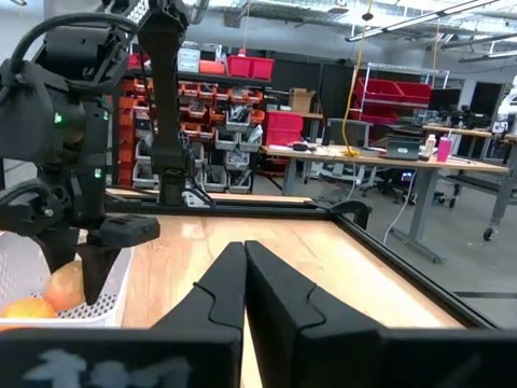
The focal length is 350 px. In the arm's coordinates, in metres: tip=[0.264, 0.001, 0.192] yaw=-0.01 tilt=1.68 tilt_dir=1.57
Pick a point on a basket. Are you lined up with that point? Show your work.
Basket: pixel (4, 276)
Going straight down, the gripper lands: below the image
Error right in the image ≈ -0.225 m
Error up in the image ≈ 0.245 m
Image right, in the arm's axes = (cos(yaw), sin(yaw)) = (cos(-0.01), sin(-0.01)) = (1.000, -0.010)
Image up, in the arm's axes = (-sin(yaw), cos(yaw)) = (0.010, 1.000)
Move = error right * image right + error up * image up = -0.225 * (1.000, -0.010) + 0.245 * (0.010, 1.000) = (-0.223, 0.247) m
Goal = tip + move = (0.264, 0.001) + (-0.223, 0.247) = (0.041, 0.248) m
Distance to move = sqrt((-0.223)^2 + 0.247^2) = 0.333 m
Lined up (within 0.02 m)? 0.333 >= 0.02, so no
